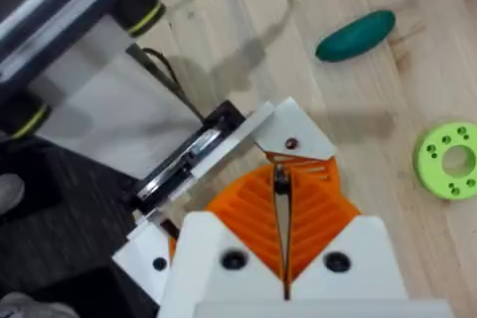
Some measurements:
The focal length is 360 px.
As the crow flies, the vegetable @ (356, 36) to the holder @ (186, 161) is 10 in.
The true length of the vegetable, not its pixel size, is 4 in.
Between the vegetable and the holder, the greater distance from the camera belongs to the vegetable.
